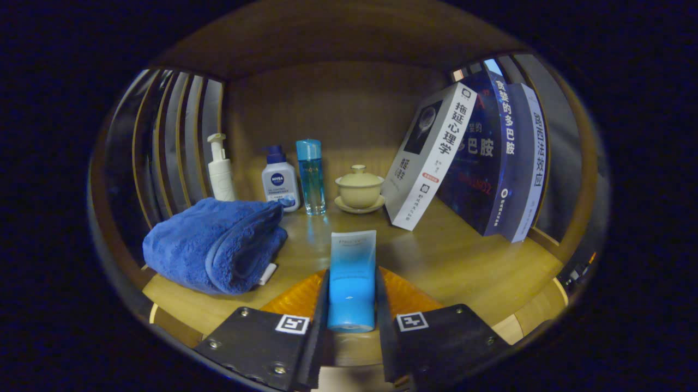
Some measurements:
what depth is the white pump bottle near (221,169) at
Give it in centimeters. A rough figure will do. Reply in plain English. It's roughly 24 centimetres from the lens.
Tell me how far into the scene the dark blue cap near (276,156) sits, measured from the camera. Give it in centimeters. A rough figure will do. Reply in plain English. Its depth is about 27 centimetres.
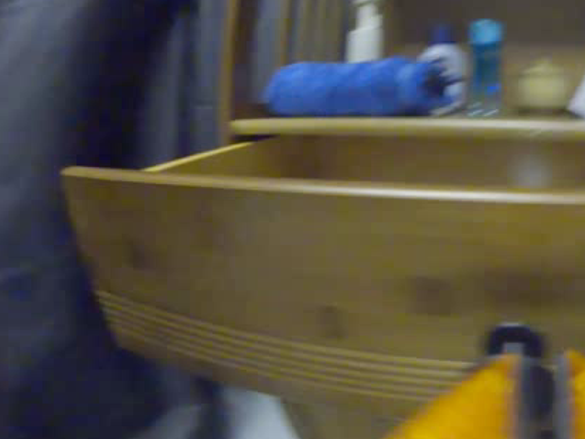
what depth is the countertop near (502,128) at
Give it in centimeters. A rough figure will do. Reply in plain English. It's roughly 33 centimetres from the lens.
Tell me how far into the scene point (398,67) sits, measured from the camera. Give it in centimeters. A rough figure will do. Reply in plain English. Its depth is about 41 centimetres.
